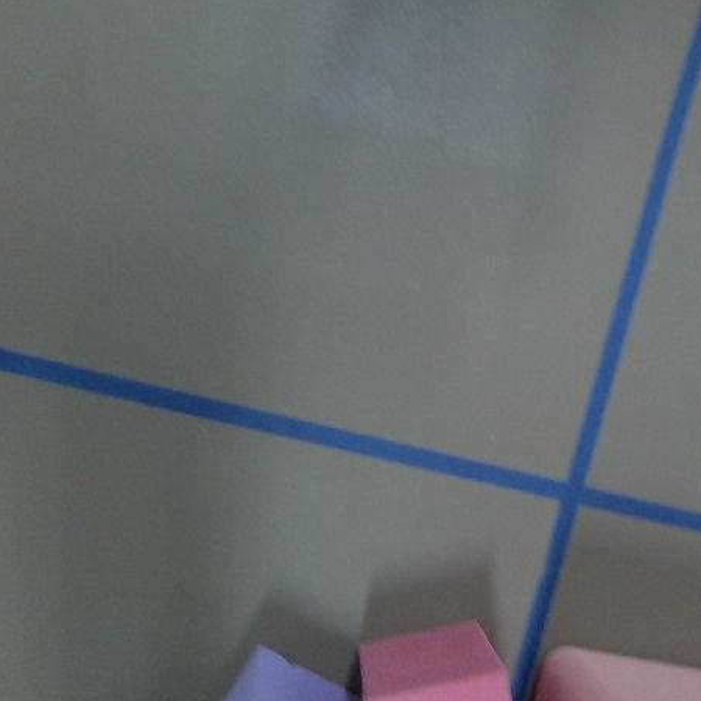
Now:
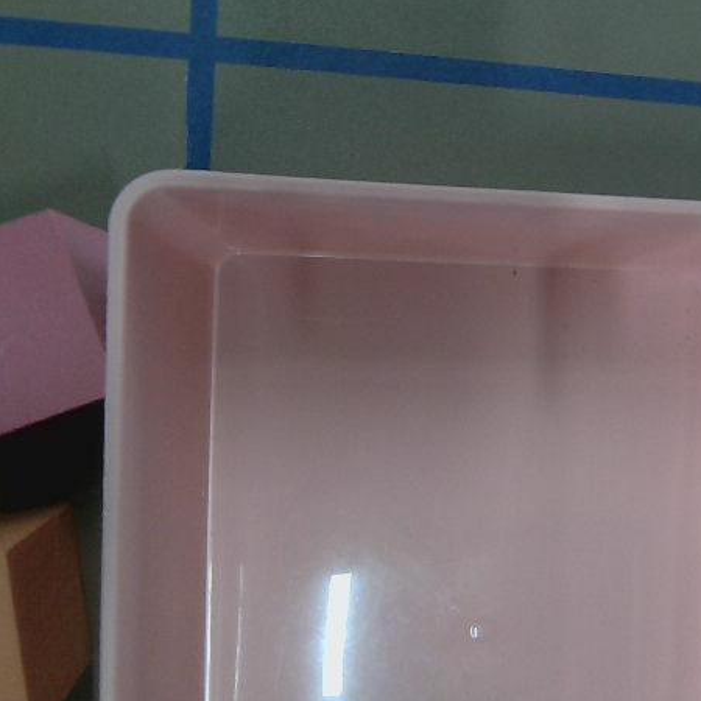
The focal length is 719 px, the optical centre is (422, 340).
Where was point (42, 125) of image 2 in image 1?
[450, 535]
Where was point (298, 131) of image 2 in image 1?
[627, 565]
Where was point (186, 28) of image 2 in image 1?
[566, 478]
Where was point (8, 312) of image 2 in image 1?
out of view
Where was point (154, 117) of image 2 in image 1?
[529, 540]
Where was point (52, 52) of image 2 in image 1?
[469, 481]
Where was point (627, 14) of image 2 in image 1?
out of view
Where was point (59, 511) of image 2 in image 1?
out of view
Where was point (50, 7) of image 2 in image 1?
[475, 448]
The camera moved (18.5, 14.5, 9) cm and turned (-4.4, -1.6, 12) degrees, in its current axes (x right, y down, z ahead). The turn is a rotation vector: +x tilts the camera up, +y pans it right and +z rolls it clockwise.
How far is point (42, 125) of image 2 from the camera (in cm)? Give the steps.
In image 1: (450, 535)
Lens distortion: small
Corrected for the turn = (450, 535) rotated by (4.4, 1.6, -12) degrees = (503, 466)
Parallax in x = 503 - 42 = 461 px
Pixels from centre = 503 - 422 = 81 px
Depth = (focal length · move right - pixels from centre · move ahead) / parallax = (719 · 18.5 - 81 · 9) / 461 = (13301.5 - 729) / 461 = 12572.5 / 461 = 27.3 cm
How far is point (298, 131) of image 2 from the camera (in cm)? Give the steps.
In image 1: (627, 565)
Lens distortion: small
Corrected for the turn = (627, 565) rotated by (4.4, 1.6, -12) degrees = (681, 459)
Parallax in x = 681 - 298 = 383 px
Pixels from centre = 681 - 422 = 259 px
Depth = (focal length · move right - pixels from centre · move ahead) / parallax = (719 · 18.5 - 259 · 9) / 383 = (13301.5 - 2331) / 383 = 10970.5 / 383 = 28.6 cm
